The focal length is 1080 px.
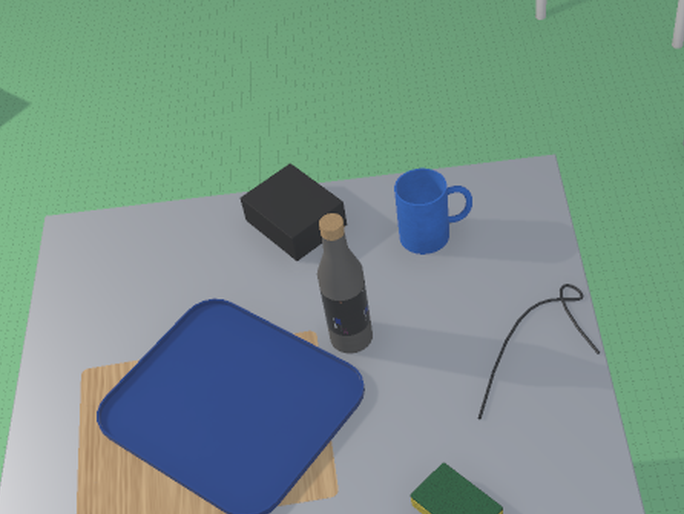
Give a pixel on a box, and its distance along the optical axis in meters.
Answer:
(290, 210), 1.611 meters

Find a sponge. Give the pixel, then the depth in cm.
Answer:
(456, 507), 128.1 cm

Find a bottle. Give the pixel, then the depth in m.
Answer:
(342, 289), 1.385 m

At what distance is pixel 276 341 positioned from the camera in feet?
4.960

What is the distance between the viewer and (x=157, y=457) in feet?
4.609

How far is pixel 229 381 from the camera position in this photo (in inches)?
58.07

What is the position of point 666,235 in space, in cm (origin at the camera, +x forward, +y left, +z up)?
(247.2, -73.5, 4.8)

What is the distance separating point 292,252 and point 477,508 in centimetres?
50.8

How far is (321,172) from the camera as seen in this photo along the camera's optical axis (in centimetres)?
274.2

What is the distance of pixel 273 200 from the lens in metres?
1.630

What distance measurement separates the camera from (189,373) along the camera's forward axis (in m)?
1.492

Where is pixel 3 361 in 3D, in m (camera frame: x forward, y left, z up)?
(2.452, 0.774, -0.238)

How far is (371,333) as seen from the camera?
149.4cm

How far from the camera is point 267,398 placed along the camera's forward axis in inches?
57.03

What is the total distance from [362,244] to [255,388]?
29.3cm

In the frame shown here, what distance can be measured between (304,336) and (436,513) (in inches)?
13.72
